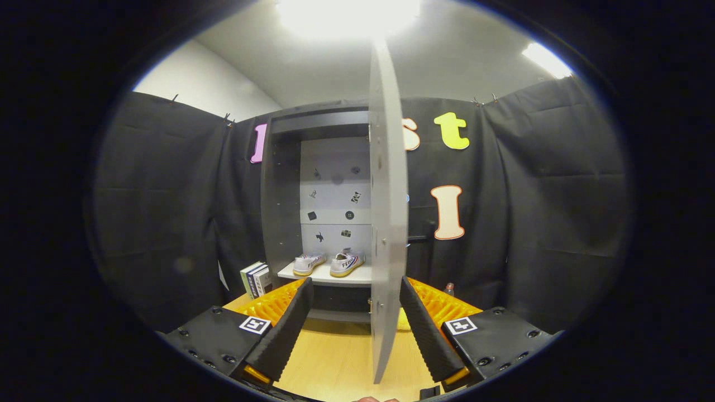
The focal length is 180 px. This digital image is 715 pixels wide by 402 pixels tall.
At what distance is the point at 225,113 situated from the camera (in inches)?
34.05

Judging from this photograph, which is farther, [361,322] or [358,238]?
[358,238]

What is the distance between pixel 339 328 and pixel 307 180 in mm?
760

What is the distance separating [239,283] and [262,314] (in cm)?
110.7

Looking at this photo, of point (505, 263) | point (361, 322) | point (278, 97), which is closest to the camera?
point (361, 322)

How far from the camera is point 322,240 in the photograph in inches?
31.66

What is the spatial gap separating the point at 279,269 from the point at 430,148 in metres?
0.948

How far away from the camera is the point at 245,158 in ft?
2.756

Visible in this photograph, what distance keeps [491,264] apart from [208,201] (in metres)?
1.611

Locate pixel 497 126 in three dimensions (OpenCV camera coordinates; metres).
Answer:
(0.823, -0.570, 0.770)

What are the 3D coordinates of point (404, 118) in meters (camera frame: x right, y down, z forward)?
(0.243, -0.585, 0.899)

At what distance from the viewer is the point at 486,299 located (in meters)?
0.730

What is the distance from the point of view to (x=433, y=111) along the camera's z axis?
88.3 centimetres

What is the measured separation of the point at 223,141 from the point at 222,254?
0.804 meters

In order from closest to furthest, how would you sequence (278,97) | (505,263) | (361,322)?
1. (361,322)
2. (505,263)
3. (278,97)

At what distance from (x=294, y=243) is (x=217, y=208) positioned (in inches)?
23.42

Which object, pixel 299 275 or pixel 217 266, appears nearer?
pixel 299 275

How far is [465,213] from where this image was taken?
0.830 m

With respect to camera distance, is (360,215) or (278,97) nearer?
(360,215)

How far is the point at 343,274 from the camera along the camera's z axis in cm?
55.2

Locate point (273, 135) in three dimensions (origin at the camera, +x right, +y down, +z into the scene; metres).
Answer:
(-0.315, -0.296, 0.552)

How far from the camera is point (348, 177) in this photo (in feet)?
2.606

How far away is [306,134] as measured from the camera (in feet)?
2.058
